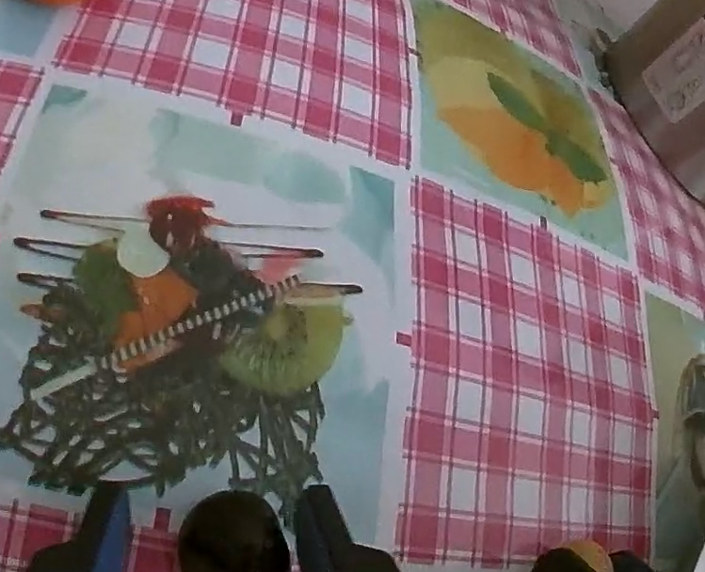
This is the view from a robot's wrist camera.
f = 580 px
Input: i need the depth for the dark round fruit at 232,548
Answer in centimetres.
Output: 10.6 centimetres
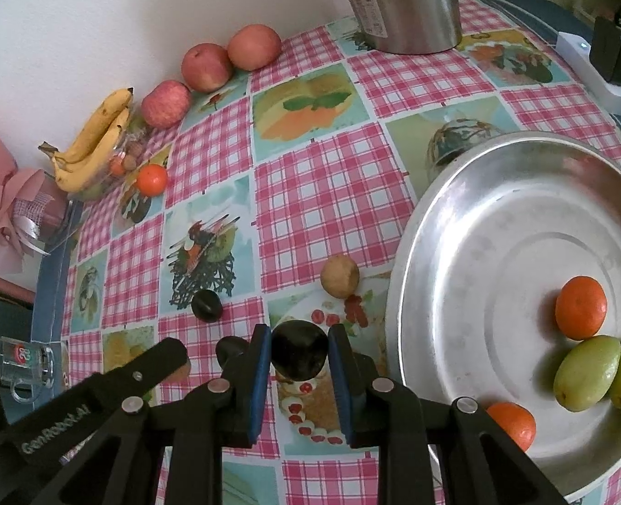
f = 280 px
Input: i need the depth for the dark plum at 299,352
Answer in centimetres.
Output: 11.7 centimetres
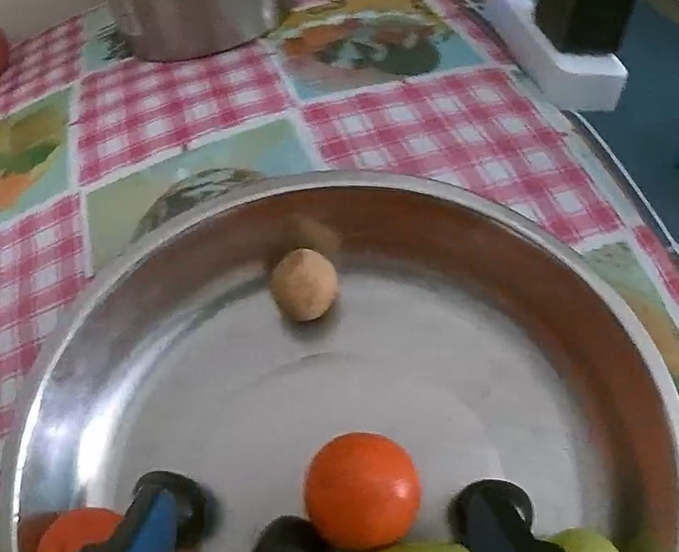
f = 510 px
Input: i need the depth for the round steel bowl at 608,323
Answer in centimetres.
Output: 15.8 centimetres
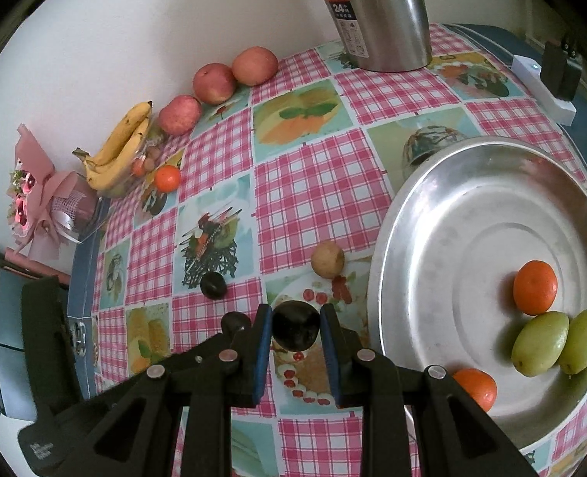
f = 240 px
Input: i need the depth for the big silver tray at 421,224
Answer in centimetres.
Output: 15.2 centimetres
